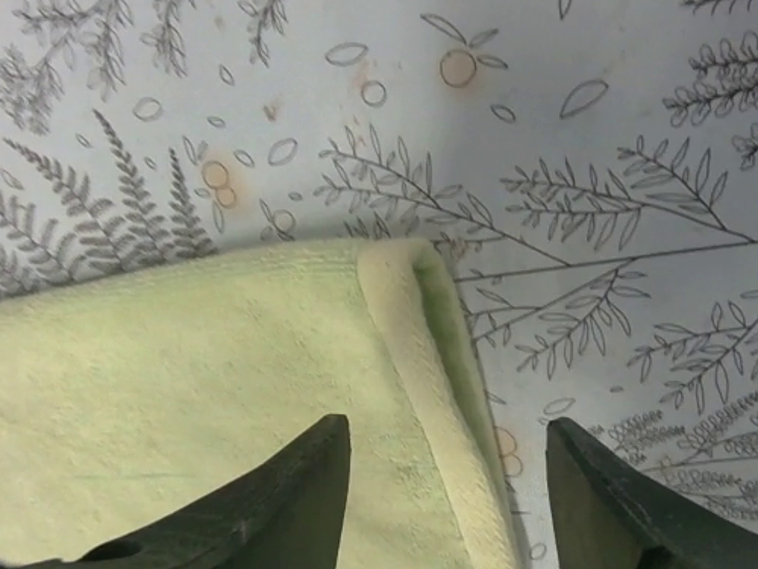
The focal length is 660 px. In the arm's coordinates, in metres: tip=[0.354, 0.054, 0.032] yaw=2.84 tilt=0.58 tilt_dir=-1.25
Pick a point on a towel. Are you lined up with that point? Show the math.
Towel: pixel (21, 424)
Spot straight below the gripper: (490, 368)
Gap right in the image ≈ -0.193 m
Gap up in the image ≈ -0.056 m
Image right, in the arm's axes = (cos(yaw), sin(yaw)) = (cos(2.84), sin(2.84)) = (-0.955, 0.297)
Image up, in the arm's axes = (-sin(yaw), cos(yaw)) = (-0.297, -0.955)
Move = gap right × image right + gap up × image up = -0.193 × (-0.955, 0.297) + (-0.056) × (-0.297, -0.955) = (0.201, -0.004) m
New position = tip + move = (0.354, 0.054) + (0.201, -0.004) = (0.555, 0.050) m
Length of the move = √(0.201² + (-0.004)²) = 0.201 m
Lined up (within 0.02 m)? 0.201 ≥ 0.02, so no
